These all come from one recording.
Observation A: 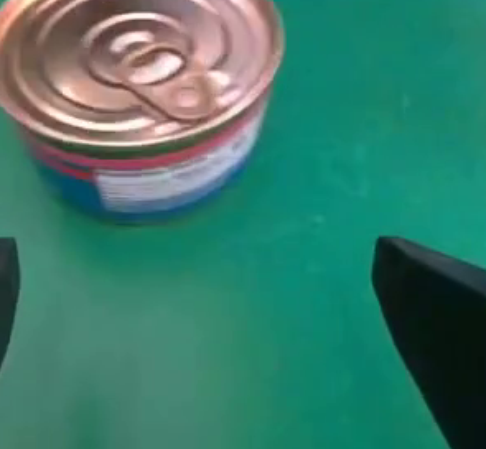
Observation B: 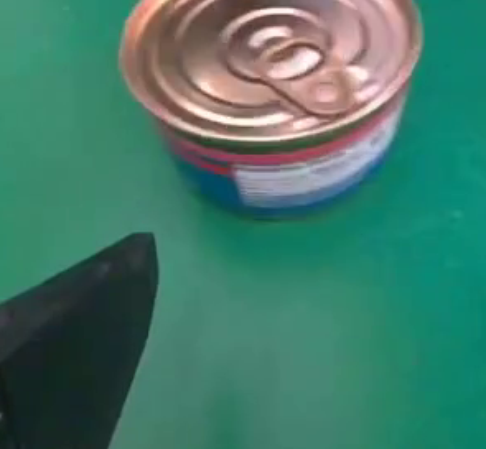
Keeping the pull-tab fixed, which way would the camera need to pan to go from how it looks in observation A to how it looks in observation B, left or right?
left

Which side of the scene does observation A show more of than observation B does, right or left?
right

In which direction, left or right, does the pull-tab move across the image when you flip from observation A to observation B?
right

